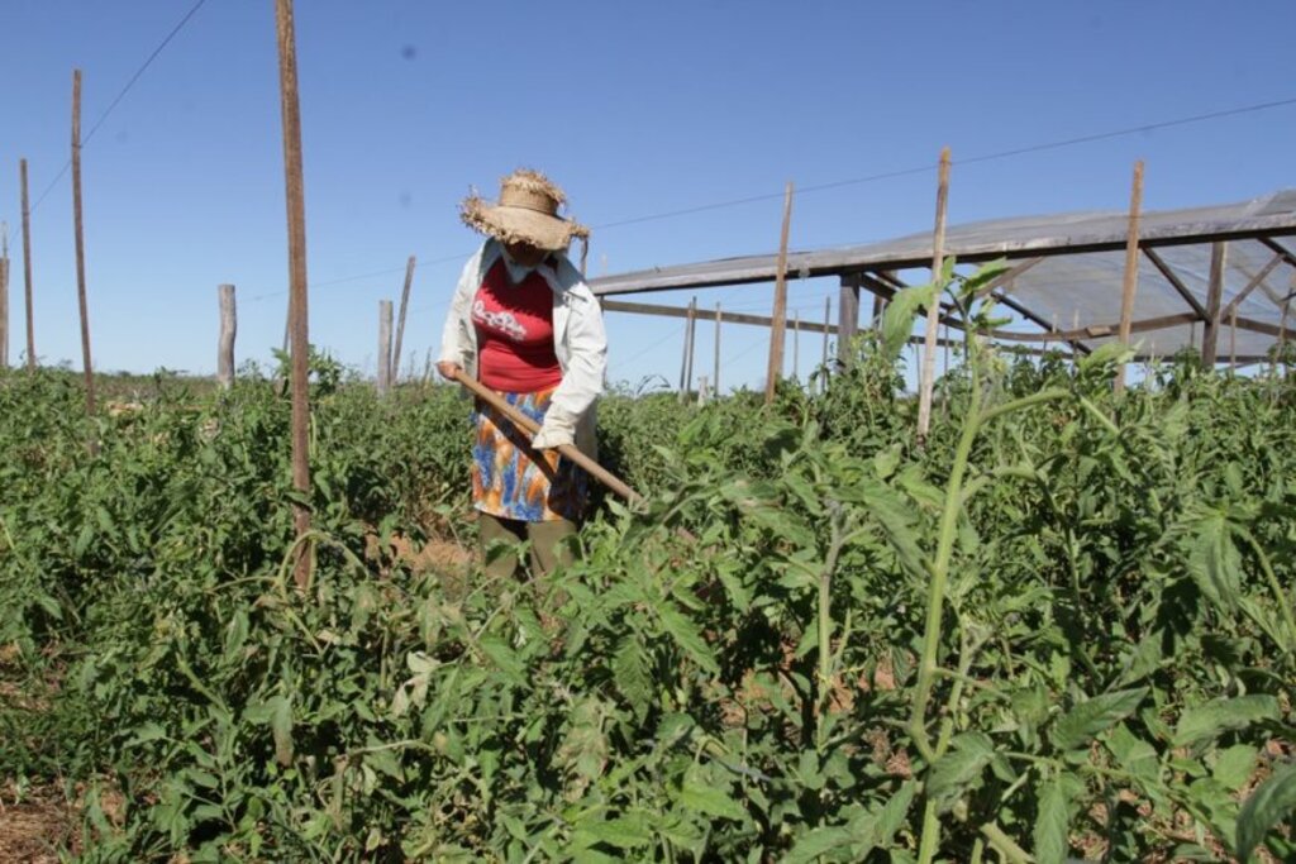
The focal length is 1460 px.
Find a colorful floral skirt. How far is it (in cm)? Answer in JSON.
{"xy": [523, 467], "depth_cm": 494.3}
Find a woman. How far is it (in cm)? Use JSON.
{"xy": [527, 368], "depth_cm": 502.9}
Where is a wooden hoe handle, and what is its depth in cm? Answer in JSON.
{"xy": [562, 449], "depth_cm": 468.2}
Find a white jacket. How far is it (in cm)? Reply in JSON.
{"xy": [568, 334], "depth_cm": 486.8}
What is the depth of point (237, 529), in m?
3.396
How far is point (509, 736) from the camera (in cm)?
290.2
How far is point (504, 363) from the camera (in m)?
5.030
